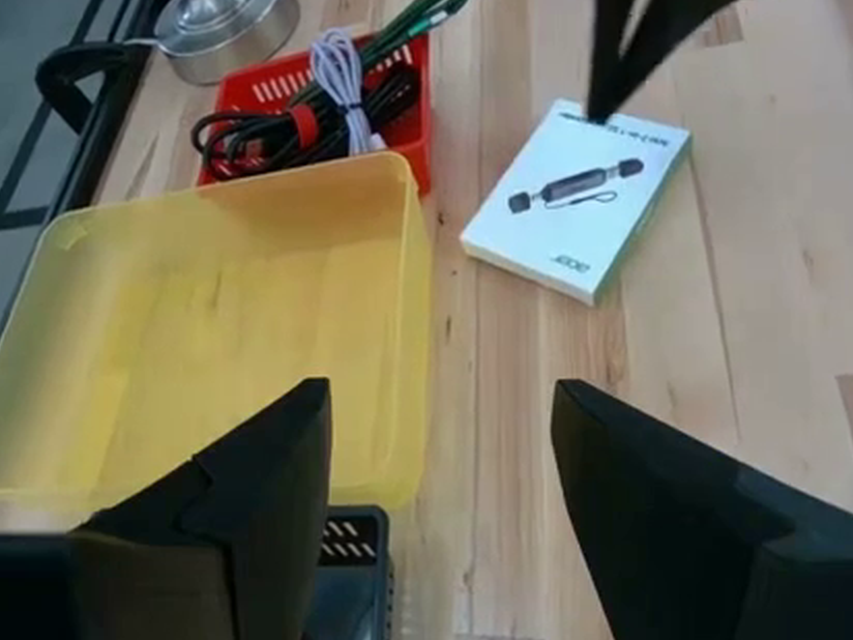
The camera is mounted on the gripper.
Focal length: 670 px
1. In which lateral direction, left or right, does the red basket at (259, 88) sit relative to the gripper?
left
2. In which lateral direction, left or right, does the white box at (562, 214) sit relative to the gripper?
right
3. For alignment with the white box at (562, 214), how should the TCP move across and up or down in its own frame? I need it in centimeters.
right by 8.6cm and down by 2.9cm
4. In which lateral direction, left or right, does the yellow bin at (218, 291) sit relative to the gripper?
left
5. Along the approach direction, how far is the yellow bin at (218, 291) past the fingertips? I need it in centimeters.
32.8cm
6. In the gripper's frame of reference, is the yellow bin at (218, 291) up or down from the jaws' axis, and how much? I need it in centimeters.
down by 9.6cm
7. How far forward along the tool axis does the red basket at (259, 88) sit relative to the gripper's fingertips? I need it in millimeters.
407mm
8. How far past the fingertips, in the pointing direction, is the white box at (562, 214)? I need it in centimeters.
26.8cm
